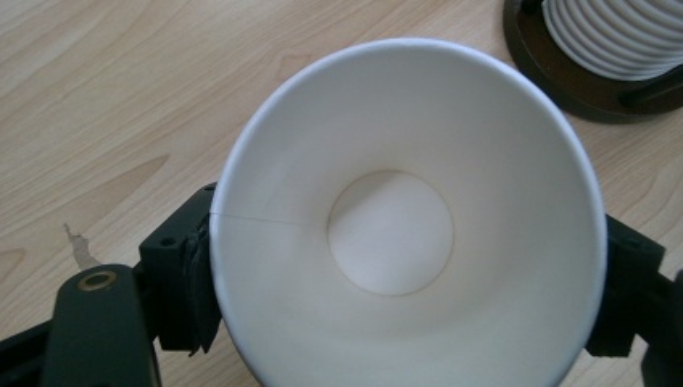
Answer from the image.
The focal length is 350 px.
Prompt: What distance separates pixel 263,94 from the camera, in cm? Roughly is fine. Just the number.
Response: 17

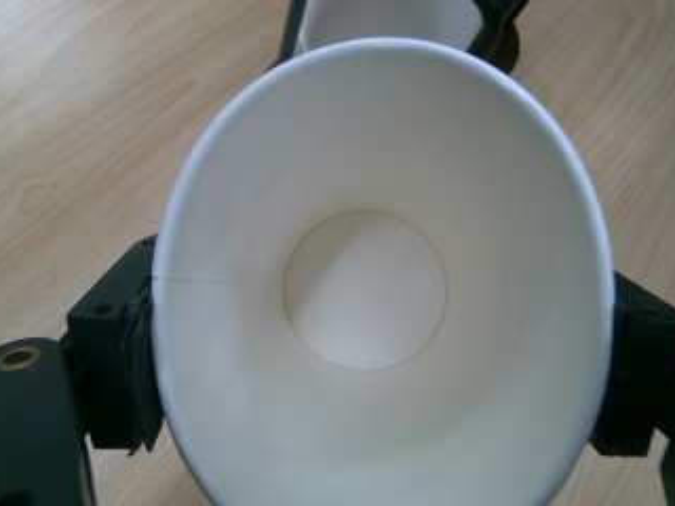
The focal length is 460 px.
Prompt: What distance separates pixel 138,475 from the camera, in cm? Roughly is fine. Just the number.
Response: 17

